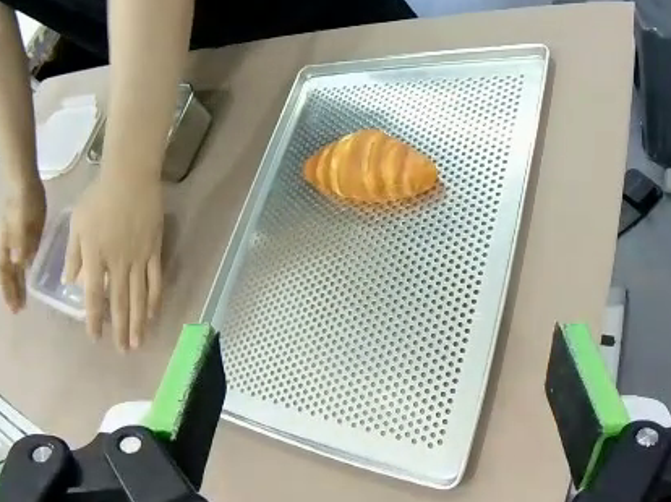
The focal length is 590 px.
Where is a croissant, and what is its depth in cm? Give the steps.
Pixel: (370, 165)
Opposite edges: (371, 128), (371, 206)
Apparent size = 206 - 128 = 78 px
Physical size ≈ 7.2 cm
Distance = focal length * physical size / apparent size = 590 * 7.2 / 78 = 54.5 cm
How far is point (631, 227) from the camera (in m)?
1.322
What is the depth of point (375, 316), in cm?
49.3
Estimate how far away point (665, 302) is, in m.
1.195
